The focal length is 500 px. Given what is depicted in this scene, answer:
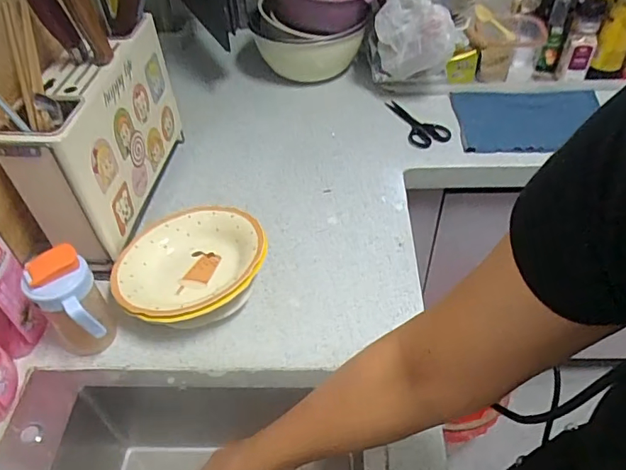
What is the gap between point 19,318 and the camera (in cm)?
61.8

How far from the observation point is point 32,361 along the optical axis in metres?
0.623

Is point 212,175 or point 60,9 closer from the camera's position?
point 60,9

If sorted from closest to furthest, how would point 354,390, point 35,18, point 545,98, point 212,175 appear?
1. point 354,390
2. point 35,18
3. point 212,175
4. point 545,98

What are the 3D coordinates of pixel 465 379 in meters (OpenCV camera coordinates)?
(0.106, 0.101, 0.338)

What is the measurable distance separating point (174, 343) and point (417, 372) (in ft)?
1.261

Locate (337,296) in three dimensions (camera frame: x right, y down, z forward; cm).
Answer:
(3.3, 8.7, 68.9)

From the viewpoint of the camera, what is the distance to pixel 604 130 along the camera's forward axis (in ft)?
0.860

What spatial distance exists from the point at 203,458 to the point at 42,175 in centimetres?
46.8

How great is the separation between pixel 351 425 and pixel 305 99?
0.864 m

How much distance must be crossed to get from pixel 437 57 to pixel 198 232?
1.857ft

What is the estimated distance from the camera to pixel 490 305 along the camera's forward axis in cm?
30.8

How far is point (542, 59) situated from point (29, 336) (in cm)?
108.9

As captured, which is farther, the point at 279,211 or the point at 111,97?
the point at 279,211

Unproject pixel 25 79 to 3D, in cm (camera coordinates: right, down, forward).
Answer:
(-34.7, -18.5, 61.5)

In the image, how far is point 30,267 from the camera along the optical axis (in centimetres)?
54.8

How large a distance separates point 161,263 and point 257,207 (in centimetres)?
19.9

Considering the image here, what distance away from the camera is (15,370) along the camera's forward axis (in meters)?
0.595

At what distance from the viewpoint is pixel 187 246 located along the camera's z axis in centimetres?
72.0

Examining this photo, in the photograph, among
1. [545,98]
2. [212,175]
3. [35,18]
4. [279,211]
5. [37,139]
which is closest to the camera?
[37,139]

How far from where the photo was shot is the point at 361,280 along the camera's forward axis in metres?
0.713

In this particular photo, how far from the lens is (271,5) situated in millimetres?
1048
